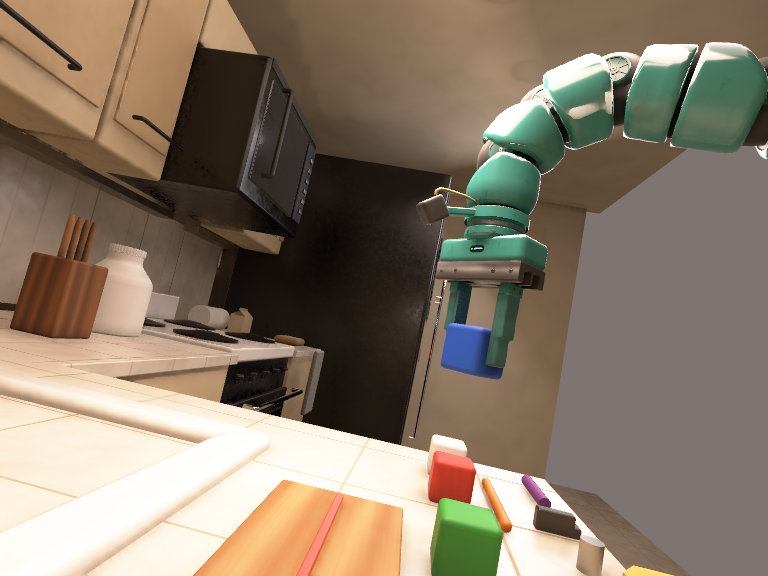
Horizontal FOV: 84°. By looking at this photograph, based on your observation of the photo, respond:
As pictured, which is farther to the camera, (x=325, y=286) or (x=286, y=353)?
(x=325, y=286)

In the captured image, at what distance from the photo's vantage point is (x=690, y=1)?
1.78 meters

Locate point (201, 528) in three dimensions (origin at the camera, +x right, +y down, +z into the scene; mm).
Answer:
(-146, 192, 341)

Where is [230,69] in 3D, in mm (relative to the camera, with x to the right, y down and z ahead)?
(-638, -908, 1771)

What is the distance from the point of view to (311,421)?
9.666 feet

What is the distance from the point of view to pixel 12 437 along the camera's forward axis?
17.32 inches

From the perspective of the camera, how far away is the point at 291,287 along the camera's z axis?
3.08 metres

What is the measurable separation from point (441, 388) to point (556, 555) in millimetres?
3748

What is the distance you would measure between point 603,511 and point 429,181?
3140 mm

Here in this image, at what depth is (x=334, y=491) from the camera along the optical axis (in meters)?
0.44

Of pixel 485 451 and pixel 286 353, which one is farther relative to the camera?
pixel 485 451

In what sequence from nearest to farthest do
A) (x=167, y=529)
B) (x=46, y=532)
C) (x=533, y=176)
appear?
1. (x=46, y=532)
2. (x=167, y=529)
3. (x=533, y=176)

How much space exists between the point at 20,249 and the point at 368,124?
8.083 feet

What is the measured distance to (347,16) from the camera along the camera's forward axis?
7.462ft

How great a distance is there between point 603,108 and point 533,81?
240.2 cm

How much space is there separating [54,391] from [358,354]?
96.17 inches

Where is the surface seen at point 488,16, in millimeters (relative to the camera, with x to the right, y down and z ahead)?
(510, -1325, 2080)

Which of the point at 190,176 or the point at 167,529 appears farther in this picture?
the point at 190,176

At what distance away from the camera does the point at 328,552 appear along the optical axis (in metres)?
0.32

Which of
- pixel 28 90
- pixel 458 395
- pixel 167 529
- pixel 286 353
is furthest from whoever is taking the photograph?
pixel 458 395

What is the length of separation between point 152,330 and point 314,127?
254.6 centimetres

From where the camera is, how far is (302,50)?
2641 mm

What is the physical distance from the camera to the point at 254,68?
1762 mm
